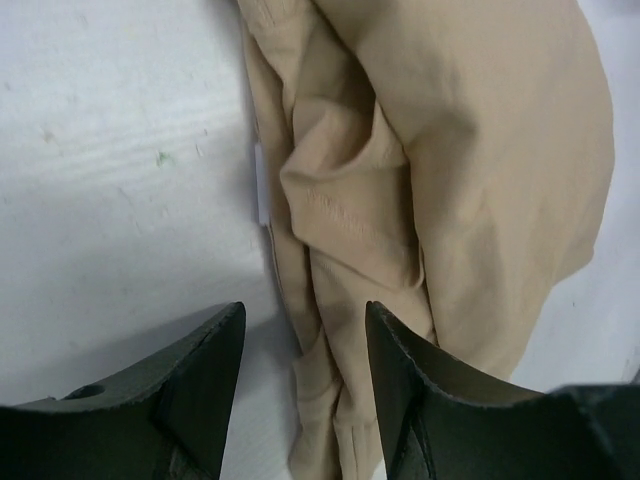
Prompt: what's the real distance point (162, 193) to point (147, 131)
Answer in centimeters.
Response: About 2.1 centimeters apart.

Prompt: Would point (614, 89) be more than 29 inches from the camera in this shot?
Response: No

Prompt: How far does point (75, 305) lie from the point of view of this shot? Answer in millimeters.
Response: Looks like 120 millimeters.

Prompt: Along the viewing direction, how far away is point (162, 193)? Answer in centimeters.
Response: Somewhere near 13.3 centimeters.

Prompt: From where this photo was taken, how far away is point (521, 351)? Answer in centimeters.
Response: Maybe 20.2 centimeters.

